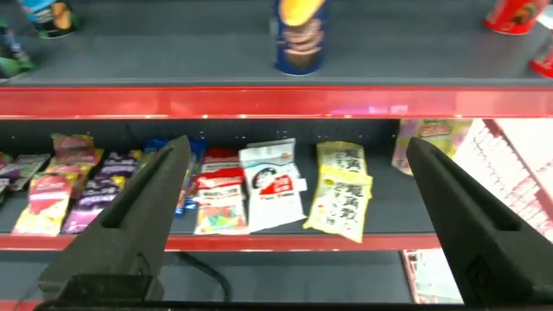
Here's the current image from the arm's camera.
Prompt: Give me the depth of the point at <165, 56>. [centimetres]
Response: 40.2 cm

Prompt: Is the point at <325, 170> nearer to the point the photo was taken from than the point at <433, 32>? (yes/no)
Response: No

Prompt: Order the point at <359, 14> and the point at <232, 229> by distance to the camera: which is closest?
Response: The point at <359, 14>

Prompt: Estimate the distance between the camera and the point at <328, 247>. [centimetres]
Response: 67.6 cm

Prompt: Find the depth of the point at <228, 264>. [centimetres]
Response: 102.3 cm

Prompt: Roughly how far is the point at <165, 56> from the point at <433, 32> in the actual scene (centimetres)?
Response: 42.0 cm

